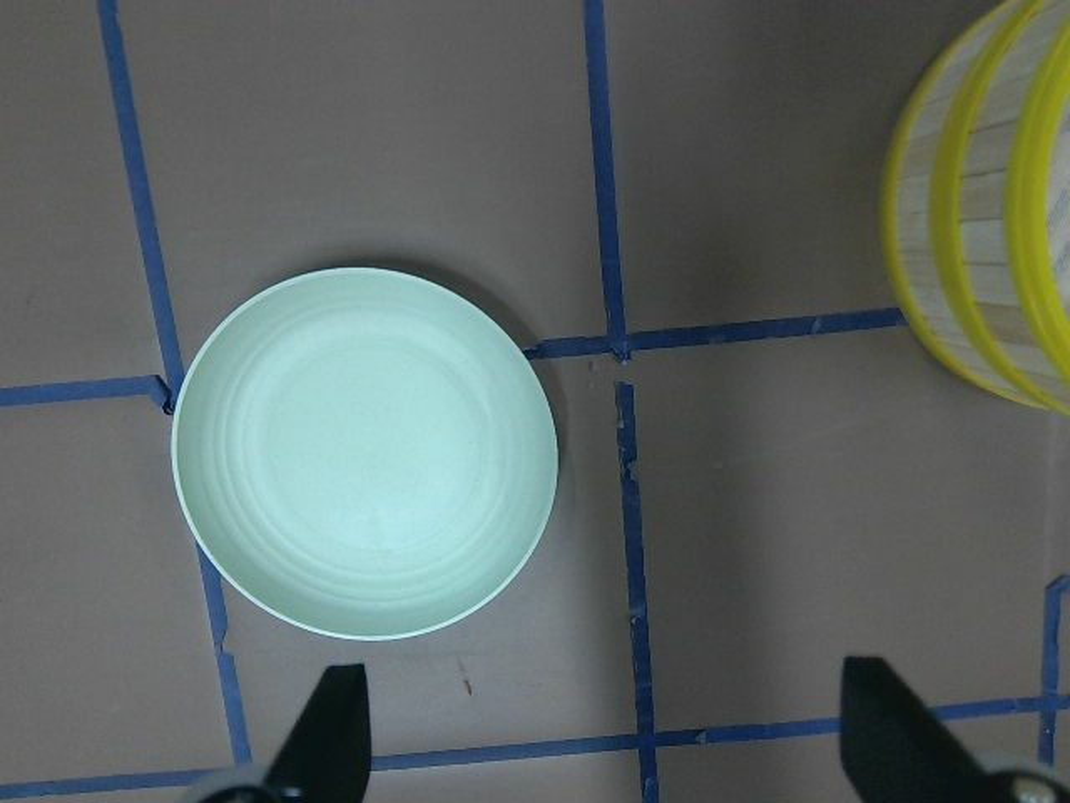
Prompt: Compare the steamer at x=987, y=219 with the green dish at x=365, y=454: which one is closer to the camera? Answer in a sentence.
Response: Between the steamer at x=987, y=219 and the green dish at x=365, y=454, the one closer to the camera is the steamer.

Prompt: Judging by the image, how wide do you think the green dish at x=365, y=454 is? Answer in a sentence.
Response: Edge to edge, the green dish at x=365, y=454 spans 0.201 m.

